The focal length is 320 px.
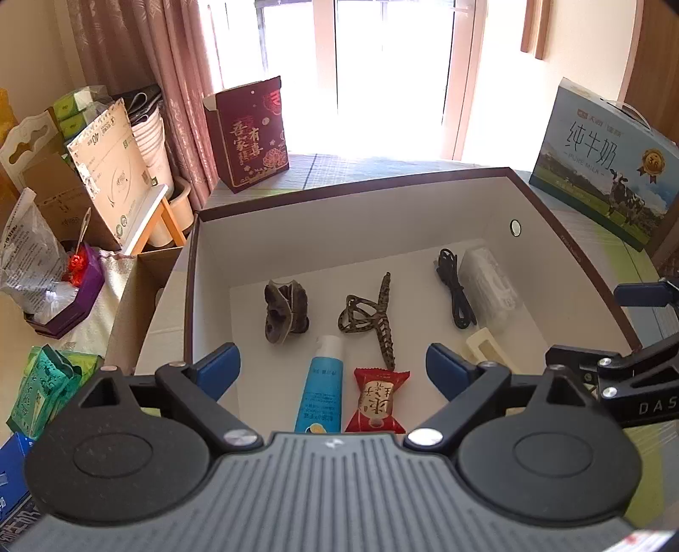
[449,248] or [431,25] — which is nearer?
[449,248]

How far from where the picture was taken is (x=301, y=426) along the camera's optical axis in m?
0.252

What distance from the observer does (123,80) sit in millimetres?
1107

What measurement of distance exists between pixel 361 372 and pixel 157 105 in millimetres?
1345

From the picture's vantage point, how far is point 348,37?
1.199 meters

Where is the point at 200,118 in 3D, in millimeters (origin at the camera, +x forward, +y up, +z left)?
(1260, 706, 617)

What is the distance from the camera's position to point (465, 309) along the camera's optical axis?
31.9 centimetres

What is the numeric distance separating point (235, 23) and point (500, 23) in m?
1.989

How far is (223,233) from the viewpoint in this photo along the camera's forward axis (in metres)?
0.295

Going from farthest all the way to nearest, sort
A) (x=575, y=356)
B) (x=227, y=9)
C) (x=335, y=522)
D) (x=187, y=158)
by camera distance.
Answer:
(x=227, y=9)
(x=187, y=158)
(x=575, y=356)
(x=335, y=522)

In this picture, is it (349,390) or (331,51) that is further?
(331,51)

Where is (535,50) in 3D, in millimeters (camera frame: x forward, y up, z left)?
(580, 608, -562)

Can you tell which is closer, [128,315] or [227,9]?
[128,315]

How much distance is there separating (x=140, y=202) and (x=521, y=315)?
123.8 cm

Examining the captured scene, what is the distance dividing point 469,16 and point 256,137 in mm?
1343

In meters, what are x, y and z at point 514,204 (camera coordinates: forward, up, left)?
(0.320, 0.076, -0.210)

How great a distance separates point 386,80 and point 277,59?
0.599m

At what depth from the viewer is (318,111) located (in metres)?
1.486

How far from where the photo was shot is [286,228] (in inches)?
12.23

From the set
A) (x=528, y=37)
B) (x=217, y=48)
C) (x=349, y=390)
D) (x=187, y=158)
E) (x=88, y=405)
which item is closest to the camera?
(x=88, y=405)

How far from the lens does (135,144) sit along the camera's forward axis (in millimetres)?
984

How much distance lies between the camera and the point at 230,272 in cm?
34.0

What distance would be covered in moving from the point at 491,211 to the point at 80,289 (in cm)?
93.1
